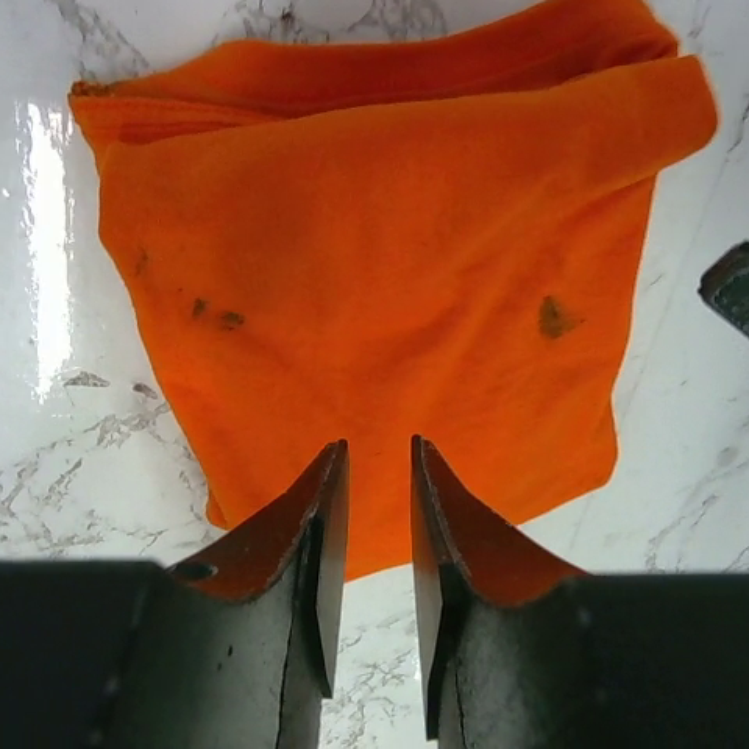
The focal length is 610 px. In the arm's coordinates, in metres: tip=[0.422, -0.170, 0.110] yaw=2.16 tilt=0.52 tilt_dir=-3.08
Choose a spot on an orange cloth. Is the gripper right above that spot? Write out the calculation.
Orange cloth: pixel (372, 245)
Going straight down, the gripper lands at: (332, 370)
Gap right in the image ≈ 0.011 m
Gap up in the image ≈ 0.041 m
Image right, in the arm's axes = (cos(yaw), sin(yaw)) = (cos(2.16), sin(2.16)) = (-0.556, 0.831)
Image up, in the arm's axes = (-sin(yaw), cos(yaw)) = (-0.831, -0.556)
Move = gap right × image right + gap up × image up = 0.011 × (-0.556, 0.831) + 0.041 × (-0.831, -0.556) = (-0.040, -0.014) m
Target = tip + move = (0.422, -0.170) + (-0.040, -0.014) = (0.382, -0.184) m
Length of the move = √((-0.040)² + (-0.014)²) = 0.042 m
Lined up (within 0.02 m)? 0.042 ≥ 0.02, so no
